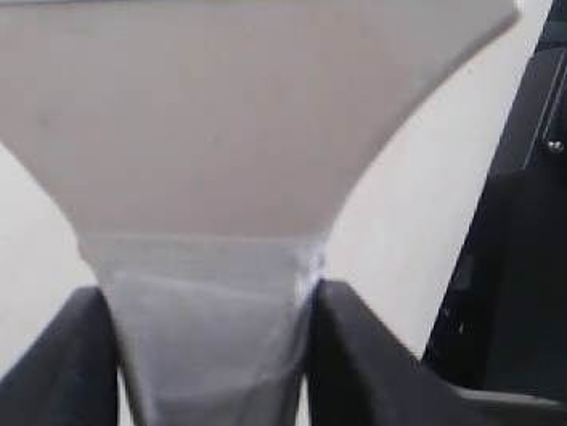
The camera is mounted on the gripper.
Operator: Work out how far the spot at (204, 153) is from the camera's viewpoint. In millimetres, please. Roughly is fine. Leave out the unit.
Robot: 95
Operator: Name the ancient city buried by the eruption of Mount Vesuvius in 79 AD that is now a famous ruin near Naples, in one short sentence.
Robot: The city was Pompeii.
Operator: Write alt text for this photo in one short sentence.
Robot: A close-up of a pale object that widens toward the top, seen between dark gripper fingers over a light surface.
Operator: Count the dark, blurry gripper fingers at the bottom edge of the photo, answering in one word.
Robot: Two
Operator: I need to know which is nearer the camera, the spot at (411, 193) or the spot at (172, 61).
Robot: spot at (172, 61)
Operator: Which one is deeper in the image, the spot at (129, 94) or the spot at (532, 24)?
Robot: spot at (532, 24)
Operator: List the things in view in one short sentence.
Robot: There is a pale, flared object with a translucent lower part, dark gripper fingers, a pale surface and some black equipment.
